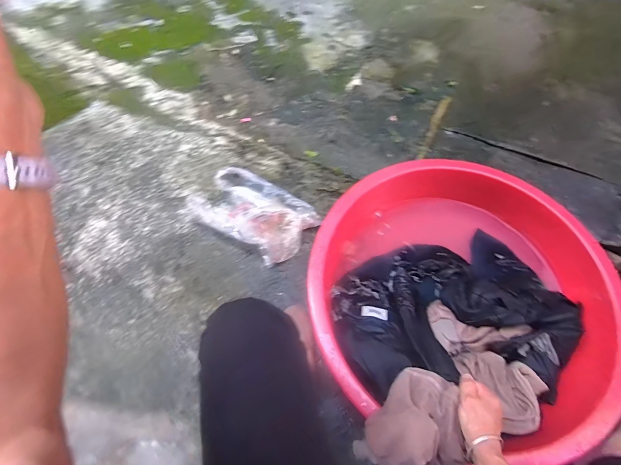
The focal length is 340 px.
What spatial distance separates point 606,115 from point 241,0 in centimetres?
156.1

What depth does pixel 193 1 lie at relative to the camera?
59.42 inches

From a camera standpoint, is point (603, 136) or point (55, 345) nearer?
point (55, 345)

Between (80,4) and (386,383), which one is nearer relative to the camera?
(386,383)

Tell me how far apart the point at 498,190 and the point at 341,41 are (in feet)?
3.115

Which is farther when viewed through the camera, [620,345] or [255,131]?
[255,131]

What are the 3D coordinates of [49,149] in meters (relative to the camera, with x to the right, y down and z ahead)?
(-0.852, -0.270, 1.104)

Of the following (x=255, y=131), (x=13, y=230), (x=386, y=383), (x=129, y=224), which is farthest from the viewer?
(x=255, y=131)

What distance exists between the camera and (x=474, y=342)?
758 millimetres

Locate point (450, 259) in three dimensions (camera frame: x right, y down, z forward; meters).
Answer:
(0.362, 0.069, 0.874)

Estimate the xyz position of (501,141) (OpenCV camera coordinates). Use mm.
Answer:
(668, -318, 1183)

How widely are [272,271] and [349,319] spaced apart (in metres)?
0.285

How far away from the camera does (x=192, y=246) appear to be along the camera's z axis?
95.3 cm

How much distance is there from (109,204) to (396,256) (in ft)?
2.786

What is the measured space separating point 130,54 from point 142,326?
1.142 metres

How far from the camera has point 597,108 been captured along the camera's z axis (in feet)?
3.938

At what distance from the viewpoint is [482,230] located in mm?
953

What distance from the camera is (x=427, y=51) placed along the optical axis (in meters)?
1.318

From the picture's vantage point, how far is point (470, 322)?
773mm

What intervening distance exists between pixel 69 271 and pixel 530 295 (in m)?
1.172

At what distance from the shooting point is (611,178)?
3.812 ft

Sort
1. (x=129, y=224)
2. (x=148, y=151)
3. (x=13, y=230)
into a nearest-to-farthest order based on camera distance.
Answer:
(x=13, y=230), (x=129, y=224), (x=148, y=151)

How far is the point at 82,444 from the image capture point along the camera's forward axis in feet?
2.343
